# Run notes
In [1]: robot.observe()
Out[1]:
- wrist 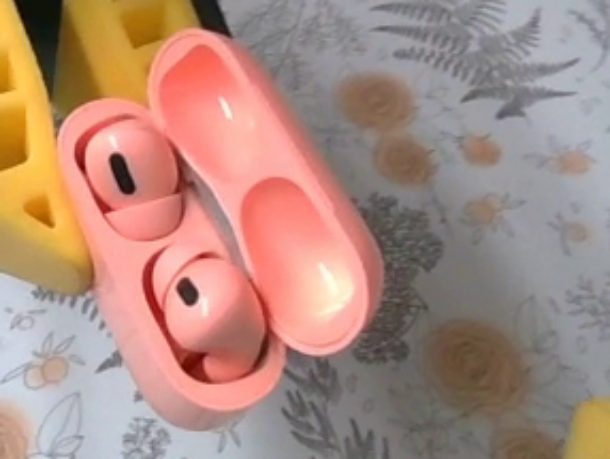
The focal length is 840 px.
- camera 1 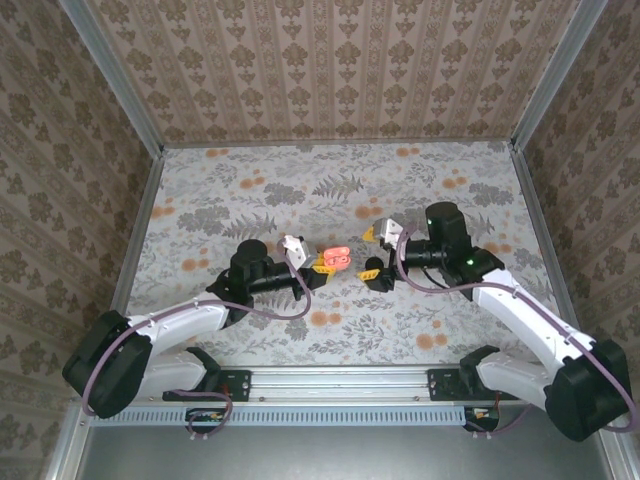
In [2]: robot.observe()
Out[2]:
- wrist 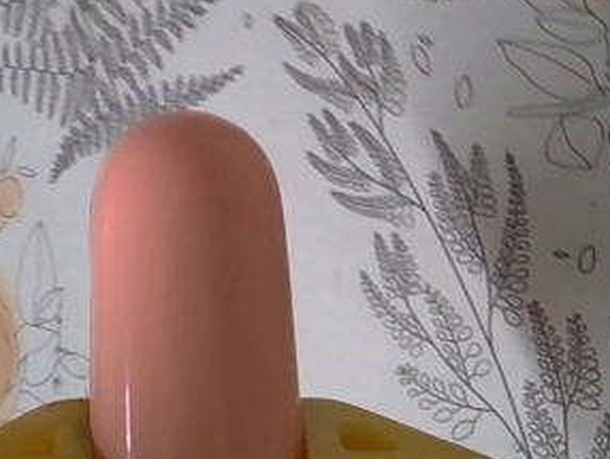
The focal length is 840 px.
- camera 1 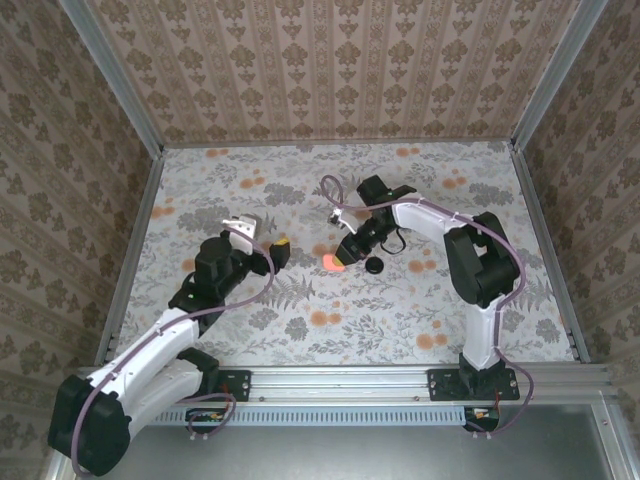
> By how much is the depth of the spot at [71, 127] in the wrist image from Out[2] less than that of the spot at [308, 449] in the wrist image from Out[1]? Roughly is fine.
0.12 metres
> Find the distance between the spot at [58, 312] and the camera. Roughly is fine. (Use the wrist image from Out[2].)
0.20 metres
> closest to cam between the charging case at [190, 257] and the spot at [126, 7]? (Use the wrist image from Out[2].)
the charging case at [190, 257]
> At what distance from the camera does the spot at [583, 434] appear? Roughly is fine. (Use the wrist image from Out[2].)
0.15 metres
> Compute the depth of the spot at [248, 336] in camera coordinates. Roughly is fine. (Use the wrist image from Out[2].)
0.08 metres
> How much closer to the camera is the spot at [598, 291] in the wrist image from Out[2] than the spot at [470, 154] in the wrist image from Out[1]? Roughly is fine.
0.27 metres
